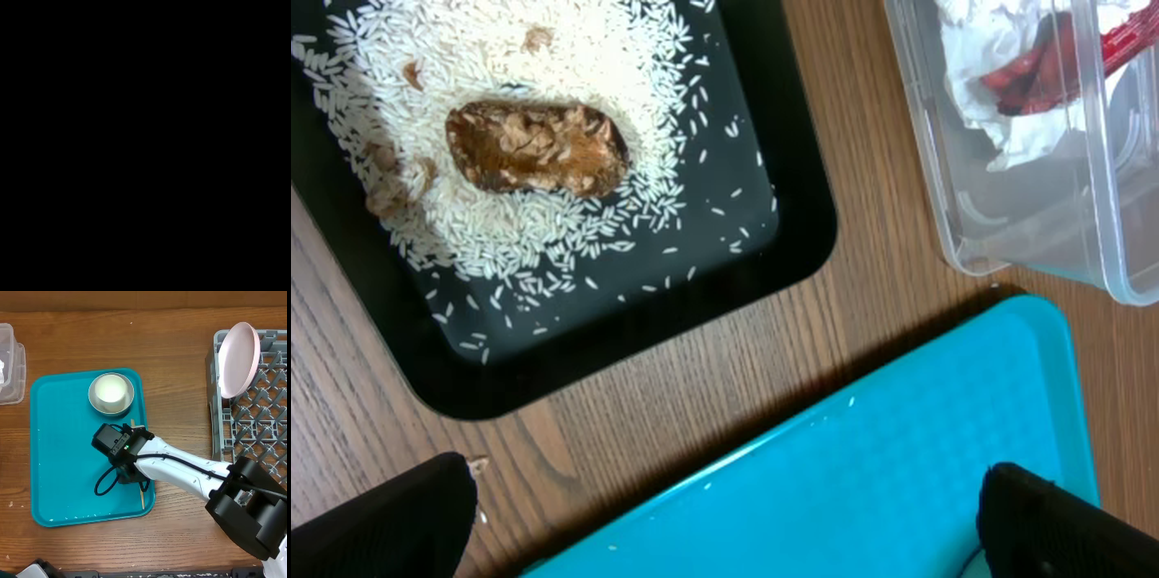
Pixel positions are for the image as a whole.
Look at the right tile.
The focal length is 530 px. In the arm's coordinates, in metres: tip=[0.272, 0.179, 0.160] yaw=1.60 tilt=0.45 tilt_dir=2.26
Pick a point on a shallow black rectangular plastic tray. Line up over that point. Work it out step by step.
Shallow black rectangular plastic tray: pixel (794, 214)
Going straight down, the gripper lands at: (602, 305)
Error right in the image ≈ 0.094 m
Error up in the image ≈ 0.041 m
Image right, in the arm's axes = (cos(yaw), sin(yaw)) = (cos(1.60), sin(1.60)) = (-0.029, 1.000)
Image up, in the arm's axes = (-sin(yaw), cos(yaw)) = (-1.000, -0.029)
Move = error right × image right + error up × image up = 0.094 × (-0.029, 1.000) + 0.041 × (-1.000, -0.029) = (-0.044, 0.093) m
Goal = tip + move = (0.272, 0.179) + (-0.044, 0.093) = (0.228, 0.272) m
Length of the move = √((-0.044)² + 0.093²) = 0.103 m
Lined up already (within 0.02 m)? 0.103 ≥ 0.02, so no
